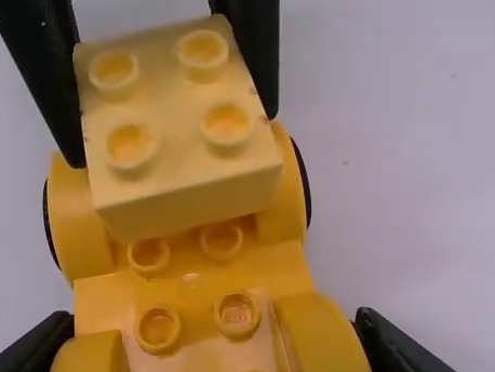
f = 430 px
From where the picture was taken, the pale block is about 3 in away.
